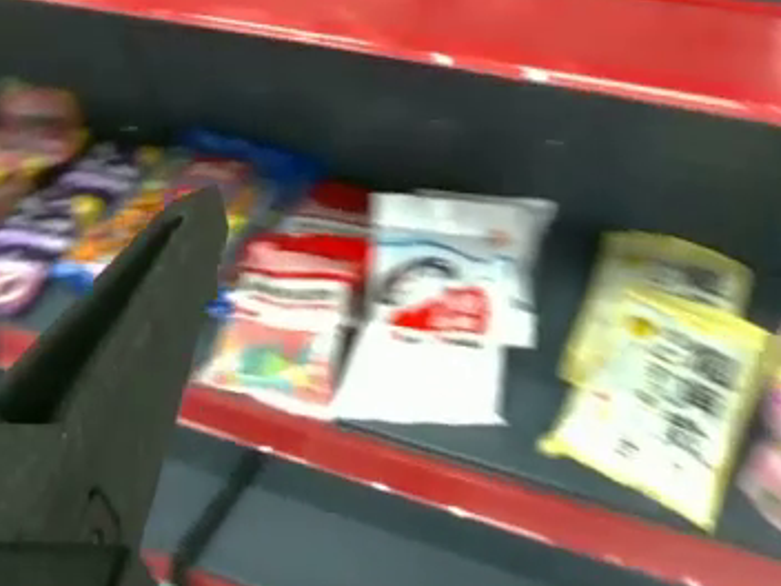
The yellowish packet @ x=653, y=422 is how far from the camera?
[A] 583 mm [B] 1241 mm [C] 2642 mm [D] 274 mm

A

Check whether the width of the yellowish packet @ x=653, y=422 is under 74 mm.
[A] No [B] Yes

A

